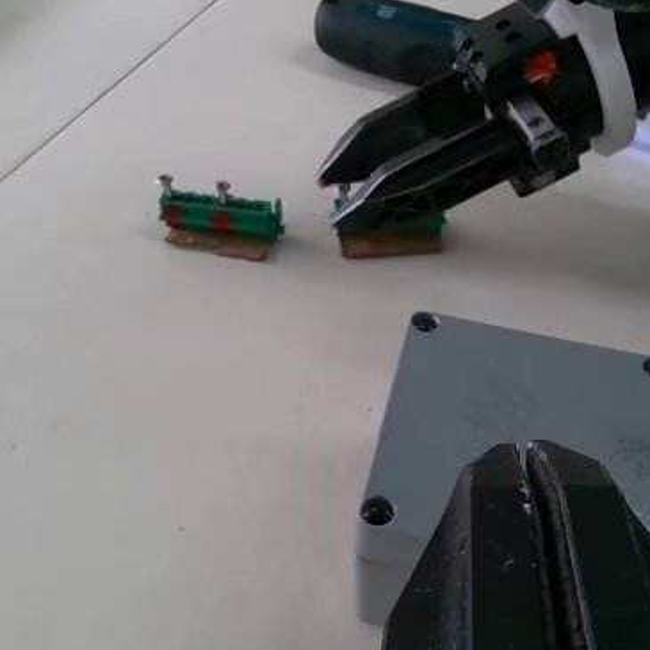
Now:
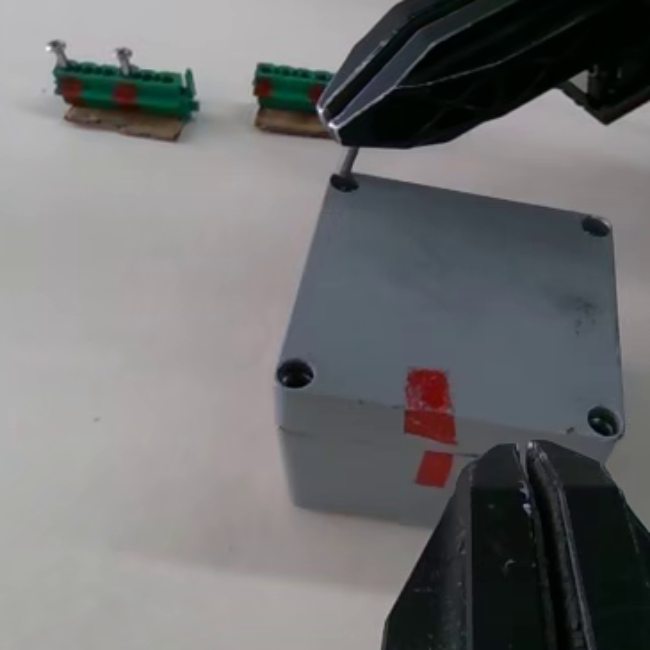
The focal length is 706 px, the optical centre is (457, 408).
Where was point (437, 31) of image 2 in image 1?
moved
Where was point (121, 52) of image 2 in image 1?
[221, 185]
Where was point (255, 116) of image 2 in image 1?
[336, 239]
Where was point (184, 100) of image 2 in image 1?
[272, 225]
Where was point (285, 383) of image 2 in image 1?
[368, 519]
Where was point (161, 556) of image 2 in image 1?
out of view
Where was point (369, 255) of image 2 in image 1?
[446, 396]
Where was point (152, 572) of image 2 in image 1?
out of view
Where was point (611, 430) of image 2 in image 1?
out of view
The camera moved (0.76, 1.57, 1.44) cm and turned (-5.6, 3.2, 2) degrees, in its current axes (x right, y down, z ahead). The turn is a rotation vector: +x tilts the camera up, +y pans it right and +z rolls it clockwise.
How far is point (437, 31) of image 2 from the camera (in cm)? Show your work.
In image 1: it moved, so can't triangulate
Depth by eye ≈ 15.0 cm
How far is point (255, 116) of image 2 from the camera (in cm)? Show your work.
In image 1: (336, 239)
Lens distortion: small
Corrected for the turn = (336, 239) rotated by (5.6, -3.2, -2) degrees = (284, 167)
Parallax in y = 167 − 116 = 51 px
Pixels from centre = 167 − 408 = -241 px
Depth = (focal length × move down − pixels from centre × move ahead) / parallax = (706 × 1.57 − (-241) × 1.44) / 51 = (1108.42 − (-347.04)) / 51 = 1455.46 / 51 = 28.5 cm
